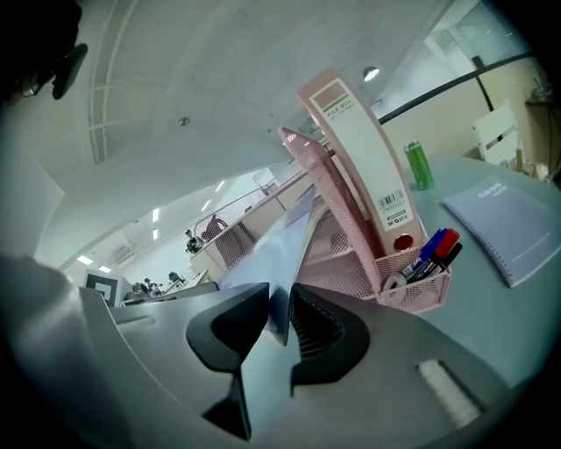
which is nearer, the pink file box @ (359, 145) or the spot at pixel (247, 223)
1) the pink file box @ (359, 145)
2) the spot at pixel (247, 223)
1
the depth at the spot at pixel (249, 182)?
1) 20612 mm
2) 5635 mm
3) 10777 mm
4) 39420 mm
2
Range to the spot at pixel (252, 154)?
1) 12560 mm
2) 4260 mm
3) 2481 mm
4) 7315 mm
2
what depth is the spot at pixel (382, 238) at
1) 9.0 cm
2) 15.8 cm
2
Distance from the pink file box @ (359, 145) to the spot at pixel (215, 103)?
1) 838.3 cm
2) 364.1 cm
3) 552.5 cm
2
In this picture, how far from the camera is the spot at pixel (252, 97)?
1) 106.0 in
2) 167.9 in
1
